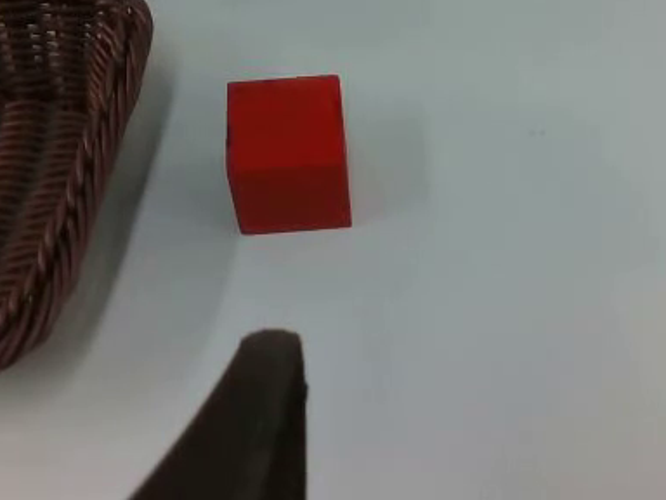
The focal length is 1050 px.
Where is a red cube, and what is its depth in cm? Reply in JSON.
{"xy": [285, 144], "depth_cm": 43.6}
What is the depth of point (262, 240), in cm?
46.6
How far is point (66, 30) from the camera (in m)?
0.49
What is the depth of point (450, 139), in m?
0.50
